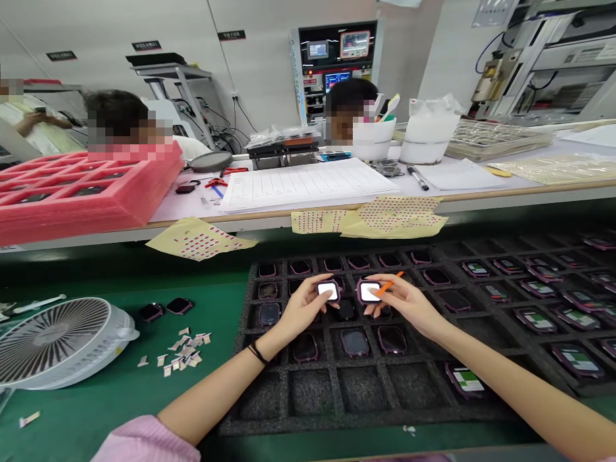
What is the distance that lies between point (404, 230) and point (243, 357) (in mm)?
371

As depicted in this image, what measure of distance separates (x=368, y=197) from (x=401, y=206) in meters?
0.061

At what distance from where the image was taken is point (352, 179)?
0.413 m

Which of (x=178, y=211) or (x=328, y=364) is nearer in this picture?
(x=328, y=364)

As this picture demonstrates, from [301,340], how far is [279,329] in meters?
0.122

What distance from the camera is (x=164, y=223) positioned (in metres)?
0.344

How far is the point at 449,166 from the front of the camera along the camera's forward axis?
1.450ft

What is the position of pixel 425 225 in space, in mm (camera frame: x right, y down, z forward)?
(214, -14, 398)

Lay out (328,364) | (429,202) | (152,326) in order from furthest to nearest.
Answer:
(152,326) > (429,202) > (328,364)

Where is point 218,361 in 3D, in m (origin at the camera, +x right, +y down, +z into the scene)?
(-0.152, 0.294, 0.354)

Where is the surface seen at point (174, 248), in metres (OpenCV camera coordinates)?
(-0.248, 0.043, 0.392)

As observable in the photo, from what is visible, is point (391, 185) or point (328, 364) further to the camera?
point (391, 185)

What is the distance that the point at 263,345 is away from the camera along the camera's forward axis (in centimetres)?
29.0

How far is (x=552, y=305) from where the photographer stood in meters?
0.384

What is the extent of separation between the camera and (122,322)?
0.387 metres

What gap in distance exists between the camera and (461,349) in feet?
0.901

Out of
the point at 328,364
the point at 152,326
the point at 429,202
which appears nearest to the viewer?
the point at 328,364

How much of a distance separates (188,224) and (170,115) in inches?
85.07

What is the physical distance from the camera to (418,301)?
30.6cm

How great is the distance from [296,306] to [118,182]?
1.139 feet

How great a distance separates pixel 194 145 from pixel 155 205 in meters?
0.839

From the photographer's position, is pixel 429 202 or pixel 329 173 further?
pixel 329 173

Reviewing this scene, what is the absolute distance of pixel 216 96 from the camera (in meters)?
2.434
